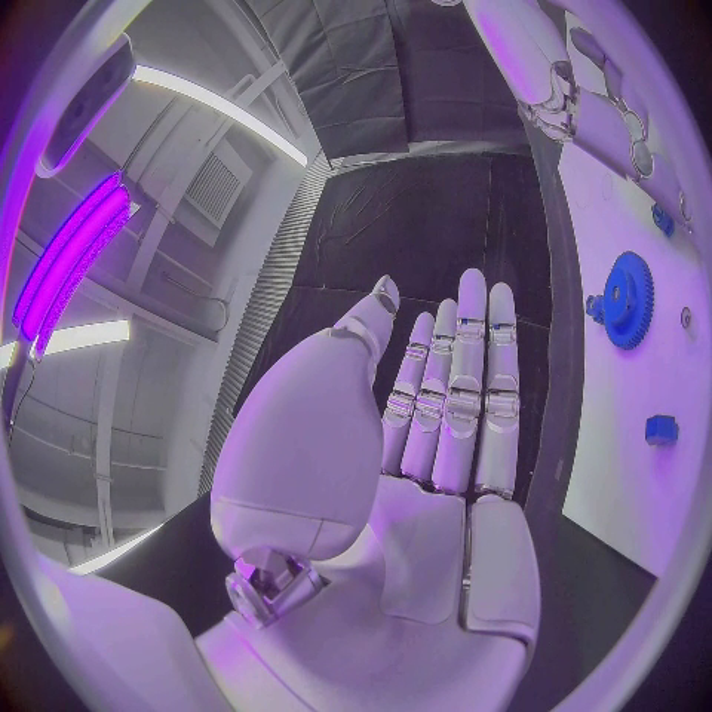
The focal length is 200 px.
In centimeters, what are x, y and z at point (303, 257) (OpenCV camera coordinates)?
(-34.0, -50.6, 114.6)

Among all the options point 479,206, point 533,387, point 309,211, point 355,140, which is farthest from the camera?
point 309,211

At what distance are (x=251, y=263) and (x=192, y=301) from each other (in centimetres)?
64.3

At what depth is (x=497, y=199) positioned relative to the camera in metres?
0.646

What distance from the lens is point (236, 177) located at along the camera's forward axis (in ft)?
4.550

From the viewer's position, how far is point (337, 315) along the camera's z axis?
36.25 inches

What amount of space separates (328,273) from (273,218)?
92.9 centimetres

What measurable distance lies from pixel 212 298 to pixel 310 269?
1.118m

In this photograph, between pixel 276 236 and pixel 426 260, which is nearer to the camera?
pixel 426 260

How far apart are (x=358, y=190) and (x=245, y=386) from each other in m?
1.173

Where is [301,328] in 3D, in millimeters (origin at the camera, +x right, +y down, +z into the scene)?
(-294, -129, 1007)

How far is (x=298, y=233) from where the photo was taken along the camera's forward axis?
4.061 feet

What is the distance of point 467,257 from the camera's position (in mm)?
680

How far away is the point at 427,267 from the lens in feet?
2.502

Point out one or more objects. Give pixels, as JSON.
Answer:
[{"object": "board", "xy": [653, 491]}, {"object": "gear", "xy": [628, 301]}]

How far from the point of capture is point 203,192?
1.195m

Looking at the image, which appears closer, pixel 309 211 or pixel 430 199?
pixel 430 199

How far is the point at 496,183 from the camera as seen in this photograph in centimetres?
66.0
